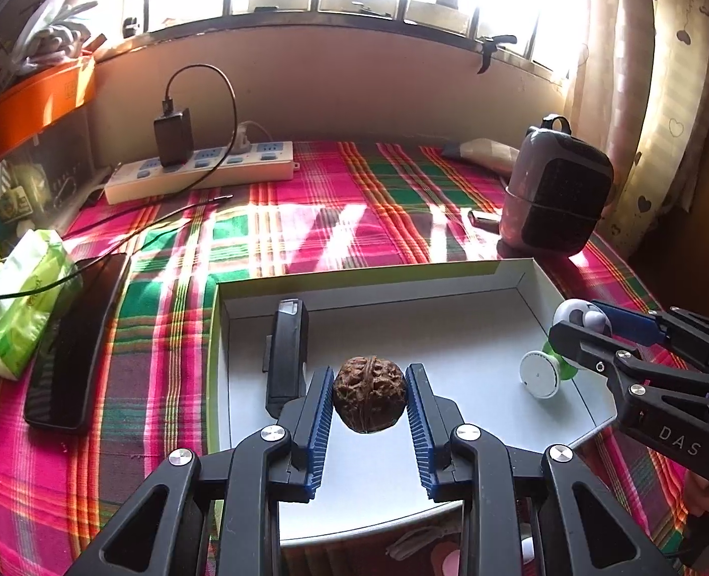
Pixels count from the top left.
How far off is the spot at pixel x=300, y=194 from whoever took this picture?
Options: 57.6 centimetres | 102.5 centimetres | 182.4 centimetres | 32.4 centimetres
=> 32.4 centimetres
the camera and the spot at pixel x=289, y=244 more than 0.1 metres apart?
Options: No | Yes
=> Yes
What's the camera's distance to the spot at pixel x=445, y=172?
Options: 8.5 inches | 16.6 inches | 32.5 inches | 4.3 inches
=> 16.6 inches
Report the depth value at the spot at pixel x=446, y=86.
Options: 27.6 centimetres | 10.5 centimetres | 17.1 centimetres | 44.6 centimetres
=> 44.6 centimetres
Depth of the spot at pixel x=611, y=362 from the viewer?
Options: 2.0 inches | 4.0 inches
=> 4.0 inches
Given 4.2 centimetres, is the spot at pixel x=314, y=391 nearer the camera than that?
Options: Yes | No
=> No
